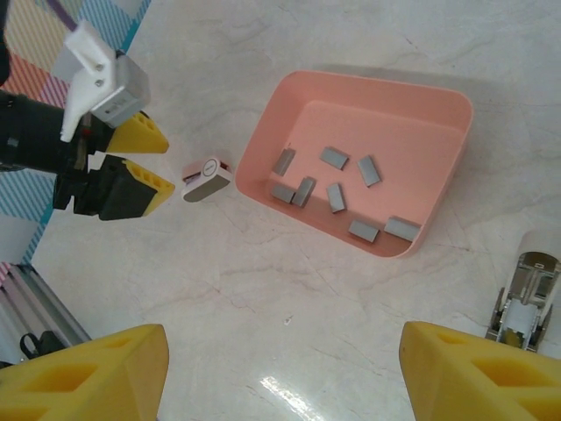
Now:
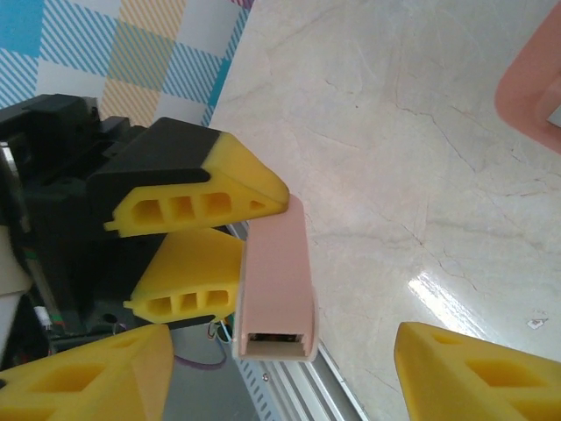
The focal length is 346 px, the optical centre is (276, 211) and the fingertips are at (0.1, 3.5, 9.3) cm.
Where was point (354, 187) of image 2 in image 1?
[170, 263]
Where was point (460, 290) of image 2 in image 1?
[245, 316]
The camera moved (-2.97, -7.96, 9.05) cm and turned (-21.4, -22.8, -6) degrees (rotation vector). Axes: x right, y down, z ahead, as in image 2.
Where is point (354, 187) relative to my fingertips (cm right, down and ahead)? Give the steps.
Same point in image 1: (170, 263)
Lens distortion: small
Without the rotation = (170, 263) rotated by (21.4, 22.8, 6) degrees = (314, 127)
Disparity in y = 127 - 187 = -60 px
Pixels from centre = 127 - 211 = -84 px
Depth = (focal length * move down - pixels from centre * move ahead) / disparity = (346 * (-7.96) - (-84) * 9.05) / (-60) = (-2754.16 - (-760.2)) / (-60) = -1993.96 / (-60) = 33.2 cm
Right of the camera = (x - centre x) * depth / focal length = (354 - 276) * 33.2 / 346 = 7.5 cm
Down from the camera = (y - centre y) * depth / focal length = (187 - 211) * 33.2 / 346 = -2.3 cm
Offset = (right, down, depth) - fingertips = (7.5, -2.3, 33.2) - (0.1, 3.5, 9.3) = (7.4, -5.8, 23.9) cm
Is that point where the fingertips would close? no
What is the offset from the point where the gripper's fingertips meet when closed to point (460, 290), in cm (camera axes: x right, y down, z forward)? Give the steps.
Same point in image 1: (245, 316)
Lens distortion: small
Without the rotation = (245, 316) rotated by (21.4, 22.8, 6) degrees = (382, 187)
Disparity in y = 187 - 290 = -103 px
Pixels from centre = 187 - 211 = -24 px
Depth = (focal length * move down - pixels from centre * move ahead) / disparity = (346 * (-7.96) - (-24) * 9.05) / (-103) = (-2754.16 - (-217.2)) / (-103) = -2536.96 / (-103) = 24.6 cm
Right of the camera ~ 13.3 cm
Down from the camera ~ 5.7 cm
Offset = (right, down, depth) - fingertips = (13.3, 5.7, 24.6) - (0.1, 3.5, 9.3) = (13.2, 2.2, 15.3) cm
Is that point where the fingertips would close? no
